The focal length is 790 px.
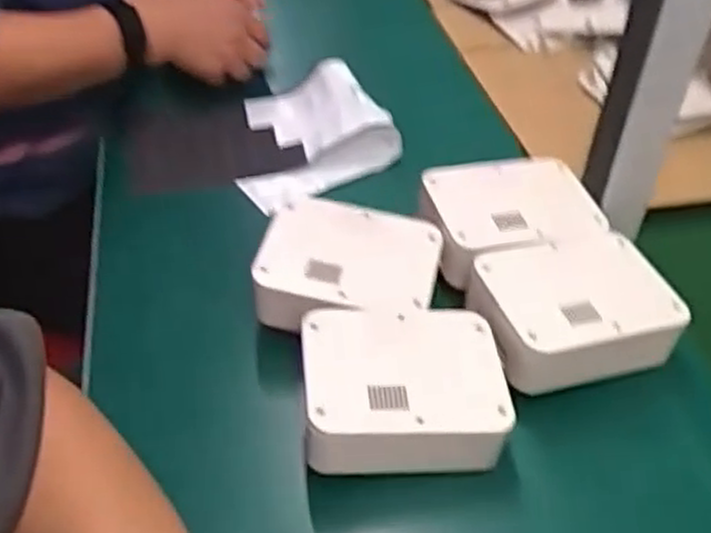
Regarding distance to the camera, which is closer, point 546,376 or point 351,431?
point 351,431

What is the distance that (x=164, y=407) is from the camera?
28.53 inches

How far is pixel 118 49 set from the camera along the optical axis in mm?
737

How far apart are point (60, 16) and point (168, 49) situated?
0.102 metres

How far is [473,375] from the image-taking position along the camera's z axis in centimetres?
50.2

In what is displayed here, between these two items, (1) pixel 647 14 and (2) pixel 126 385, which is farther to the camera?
(2) pixel 126 385

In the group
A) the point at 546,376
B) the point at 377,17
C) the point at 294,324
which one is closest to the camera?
the point at 546,376

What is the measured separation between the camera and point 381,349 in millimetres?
514

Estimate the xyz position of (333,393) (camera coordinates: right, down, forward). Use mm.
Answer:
(-13, 77, 477)

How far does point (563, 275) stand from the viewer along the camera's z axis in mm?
554

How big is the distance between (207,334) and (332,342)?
0.855 ft

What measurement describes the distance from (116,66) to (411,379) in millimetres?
443

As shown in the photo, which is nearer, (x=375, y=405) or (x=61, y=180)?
(x=375, y=405)

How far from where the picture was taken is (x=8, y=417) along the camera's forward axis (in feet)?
1.331

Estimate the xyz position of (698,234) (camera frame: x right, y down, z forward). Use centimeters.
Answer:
(28.3, -2.6, 65.7)

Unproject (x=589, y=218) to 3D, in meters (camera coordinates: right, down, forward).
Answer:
(0.180, -0.037, 0.612)

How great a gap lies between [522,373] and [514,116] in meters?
0.388

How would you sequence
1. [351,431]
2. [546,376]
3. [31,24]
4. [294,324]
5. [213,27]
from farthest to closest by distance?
[213,27]
[31,24]
[294,324]
[546,376]
[351,431]

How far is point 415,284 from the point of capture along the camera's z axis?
0.559 meters

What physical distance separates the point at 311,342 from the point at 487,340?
0.384 feet

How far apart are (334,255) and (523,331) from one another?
0.485 feet

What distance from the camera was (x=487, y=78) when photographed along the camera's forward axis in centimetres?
87.9

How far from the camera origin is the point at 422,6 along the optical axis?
0.997 metres
